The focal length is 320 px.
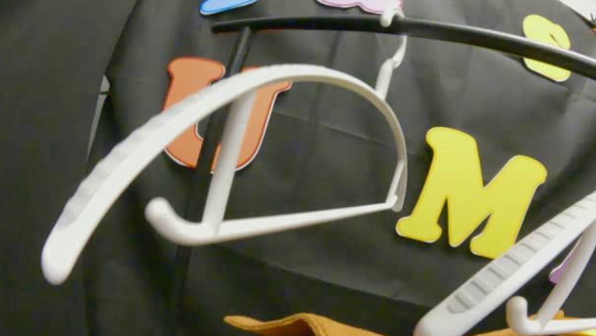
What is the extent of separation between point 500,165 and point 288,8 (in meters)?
0.649

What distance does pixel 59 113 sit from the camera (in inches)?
22.98

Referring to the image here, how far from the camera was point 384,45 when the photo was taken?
0.657m

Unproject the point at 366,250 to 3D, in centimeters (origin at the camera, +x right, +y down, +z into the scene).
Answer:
(14.8, 19.9, 64.9)

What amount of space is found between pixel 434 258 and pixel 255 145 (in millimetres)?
486

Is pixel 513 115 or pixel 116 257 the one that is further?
pixel 116 257

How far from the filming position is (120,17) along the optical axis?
0.636 m

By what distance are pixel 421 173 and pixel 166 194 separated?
22.90 inches

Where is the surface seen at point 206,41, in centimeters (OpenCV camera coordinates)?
(-22.1, -35.9, 70.0)

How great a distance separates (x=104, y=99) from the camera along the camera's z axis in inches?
27.78

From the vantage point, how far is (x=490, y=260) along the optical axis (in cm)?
62.1

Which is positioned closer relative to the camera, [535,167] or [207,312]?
[535,167]

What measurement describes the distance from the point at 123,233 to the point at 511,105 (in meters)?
1.044

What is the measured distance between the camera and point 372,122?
63.8cm

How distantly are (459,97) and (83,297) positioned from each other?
46.51 inches

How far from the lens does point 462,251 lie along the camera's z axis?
627 mm

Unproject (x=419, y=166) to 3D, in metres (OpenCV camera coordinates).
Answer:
(0.263, -0.008, 0.648)

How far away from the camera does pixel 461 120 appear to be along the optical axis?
2.084 feet

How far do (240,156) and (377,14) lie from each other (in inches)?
19.74

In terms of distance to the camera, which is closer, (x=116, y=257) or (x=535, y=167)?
(x=535, y=167)

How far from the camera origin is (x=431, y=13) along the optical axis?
64.2 cm
